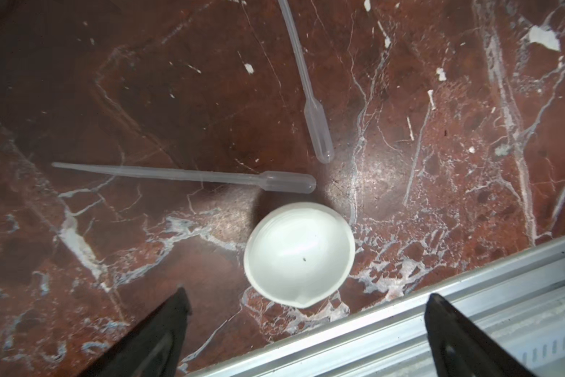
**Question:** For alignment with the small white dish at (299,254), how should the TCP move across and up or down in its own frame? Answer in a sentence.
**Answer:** Move 0.002 meters left and 0.033 meters down.

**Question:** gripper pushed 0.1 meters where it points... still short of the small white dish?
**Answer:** nope

